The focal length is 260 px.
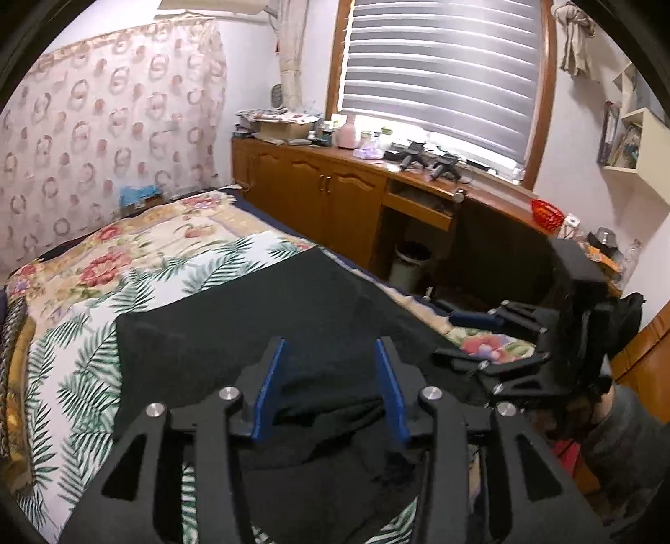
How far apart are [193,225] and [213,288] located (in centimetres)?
88.8

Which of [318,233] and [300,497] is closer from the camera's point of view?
[300,497]

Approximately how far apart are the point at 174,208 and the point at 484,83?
187.9cm

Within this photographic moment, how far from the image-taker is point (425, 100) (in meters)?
1.258

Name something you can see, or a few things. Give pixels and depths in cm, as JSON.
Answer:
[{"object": "bin", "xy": [408, 259], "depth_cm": 152.7}, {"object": "wooden cabinet", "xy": [326, 200], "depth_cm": 151.0}]

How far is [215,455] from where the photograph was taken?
50 mm

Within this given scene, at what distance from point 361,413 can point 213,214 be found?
46.95 inches

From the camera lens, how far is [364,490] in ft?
0.517

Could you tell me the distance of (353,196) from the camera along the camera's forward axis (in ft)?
4.503

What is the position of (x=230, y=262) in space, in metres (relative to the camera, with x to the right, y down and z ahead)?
(-0.171, -0.026, 0.403)

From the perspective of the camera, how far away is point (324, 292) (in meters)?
0.344

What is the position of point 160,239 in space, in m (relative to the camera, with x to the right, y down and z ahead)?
(-0.755, -0.168, 0.932)

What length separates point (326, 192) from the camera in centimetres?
148.2

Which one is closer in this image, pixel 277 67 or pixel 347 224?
pixel 347 224

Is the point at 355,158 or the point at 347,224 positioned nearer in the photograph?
the point at 355,158

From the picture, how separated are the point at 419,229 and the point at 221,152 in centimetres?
173.8

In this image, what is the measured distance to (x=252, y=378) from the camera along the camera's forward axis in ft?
0.285

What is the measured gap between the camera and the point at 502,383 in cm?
14.8
